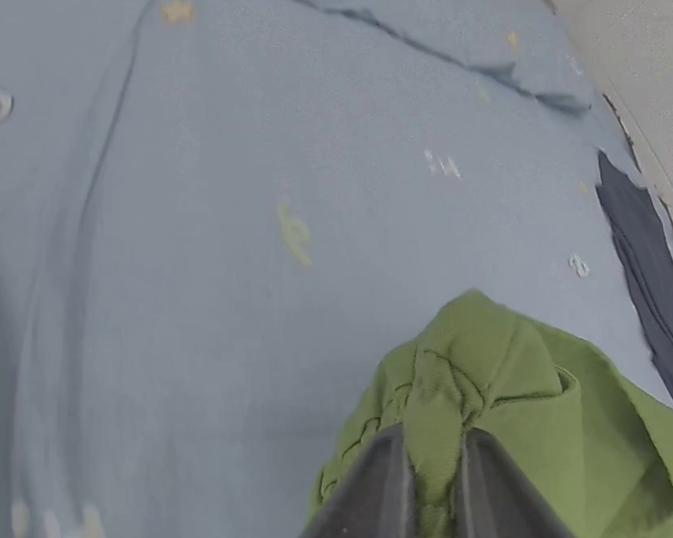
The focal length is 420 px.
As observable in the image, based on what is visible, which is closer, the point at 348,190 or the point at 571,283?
the point at 348,190

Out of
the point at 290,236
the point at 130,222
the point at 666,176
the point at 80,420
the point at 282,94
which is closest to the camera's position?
the point at 80,420

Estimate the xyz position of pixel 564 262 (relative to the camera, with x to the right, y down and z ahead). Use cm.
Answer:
(27.7, -0.3, 46.1)

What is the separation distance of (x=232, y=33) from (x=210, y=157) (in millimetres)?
153

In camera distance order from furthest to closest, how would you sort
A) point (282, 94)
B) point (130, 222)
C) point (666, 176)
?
point (666, 176) → point (282, 94) → point (130, 222)

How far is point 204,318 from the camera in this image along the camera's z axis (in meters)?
0.251

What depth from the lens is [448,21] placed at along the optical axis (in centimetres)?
52.7

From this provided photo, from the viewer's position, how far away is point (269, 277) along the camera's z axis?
283 mm

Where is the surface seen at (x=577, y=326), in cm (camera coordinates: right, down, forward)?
(26.6, 7.1, 41.8)

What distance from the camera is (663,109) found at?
0.793 meters

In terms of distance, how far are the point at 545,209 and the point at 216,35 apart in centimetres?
43.6

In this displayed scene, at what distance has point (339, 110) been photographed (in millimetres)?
386

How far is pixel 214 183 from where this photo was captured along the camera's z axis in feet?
0.960

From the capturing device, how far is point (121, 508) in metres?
0.188

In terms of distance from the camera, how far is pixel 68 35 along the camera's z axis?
0.905 feet

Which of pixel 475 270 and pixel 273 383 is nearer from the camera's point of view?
pixel 273 383

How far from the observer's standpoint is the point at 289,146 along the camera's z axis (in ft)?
1.110

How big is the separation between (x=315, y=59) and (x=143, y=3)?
0.579 ft

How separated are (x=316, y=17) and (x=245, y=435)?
17.09 inches

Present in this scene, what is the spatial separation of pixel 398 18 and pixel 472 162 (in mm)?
228

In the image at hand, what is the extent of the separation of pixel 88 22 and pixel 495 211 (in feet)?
1.422

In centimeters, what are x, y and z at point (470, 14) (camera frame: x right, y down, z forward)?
(19.5, -39.5, 54.8)

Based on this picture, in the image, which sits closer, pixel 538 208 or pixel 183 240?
pixel 183 240
